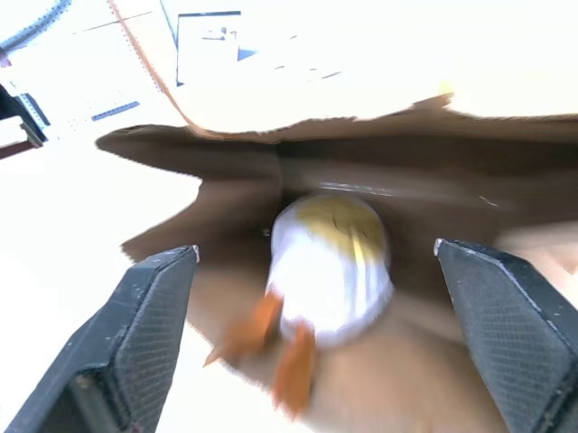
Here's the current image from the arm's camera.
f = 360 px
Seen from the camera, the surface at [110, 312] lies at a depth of 0.066 metres.
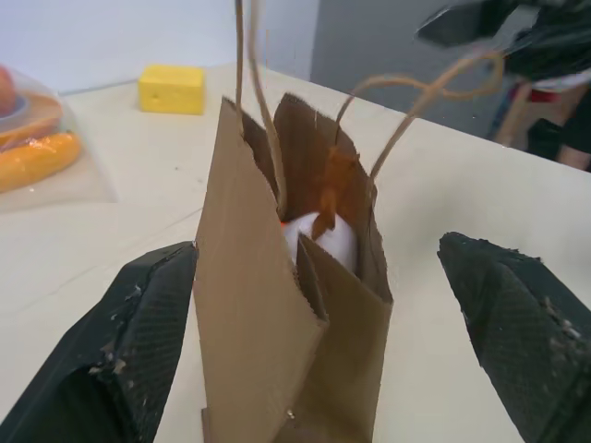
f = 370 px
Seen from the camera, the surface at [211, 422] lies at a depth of 0.207 metres.
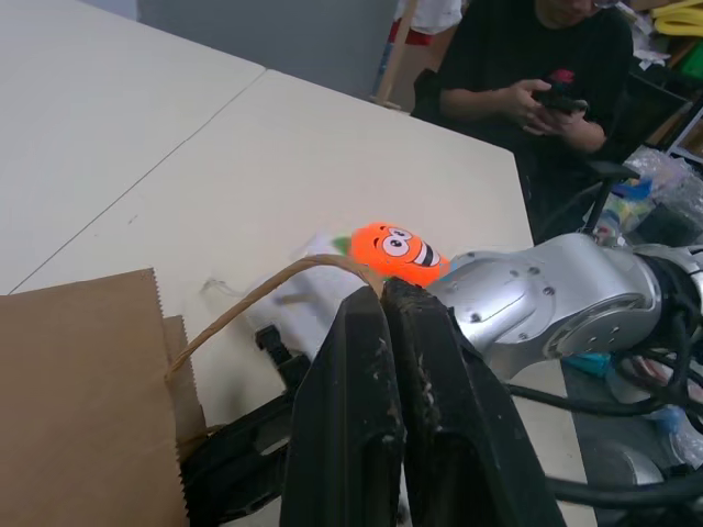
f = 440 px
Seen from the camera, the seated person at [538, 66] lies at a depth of 0.931 metres.
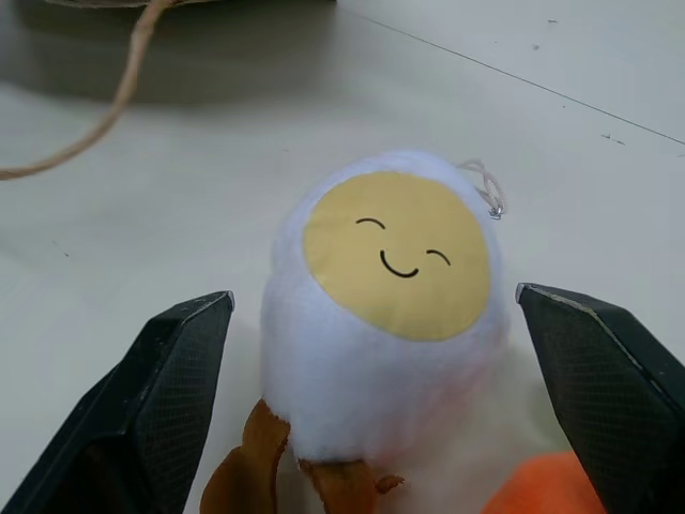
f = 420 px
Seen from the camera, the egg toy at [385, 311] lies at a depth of 0.086 metres.
